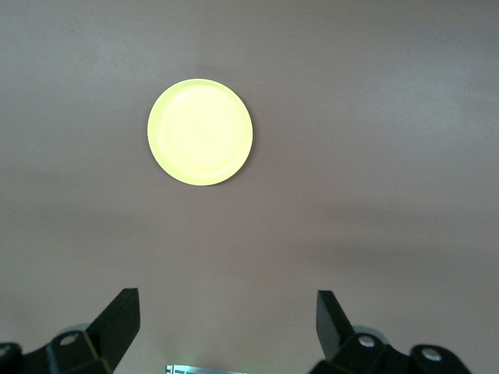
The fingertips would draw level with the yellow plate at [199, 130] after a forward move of 392 mm.
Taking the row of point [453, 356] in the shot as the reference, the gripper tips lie above it.
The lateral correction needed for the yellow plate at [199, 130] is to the left.
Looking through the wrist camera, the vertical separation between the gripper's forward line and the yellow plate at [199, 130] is 118 mm up.
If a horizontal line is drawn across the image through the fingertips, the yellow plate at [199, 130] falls above it.
